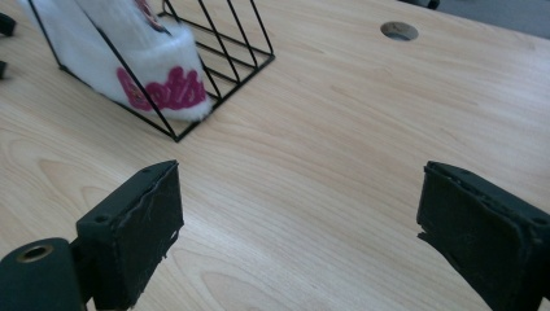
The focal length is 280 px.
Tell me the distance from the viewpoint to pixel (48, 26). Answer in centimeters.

Estimated at 27.2 centimeters.

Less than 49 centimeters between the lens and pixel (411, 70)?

Yes.

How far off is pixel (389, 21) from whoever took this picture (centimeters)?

It's 39.2 centimeters away.

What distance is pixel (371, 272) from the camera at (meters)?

Roughly 0.194 meters.

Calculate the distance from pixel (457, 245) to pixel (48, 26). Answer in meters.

I'd say 0.365 meters.

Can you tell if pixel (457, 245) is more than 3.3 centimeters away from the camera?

Yes.

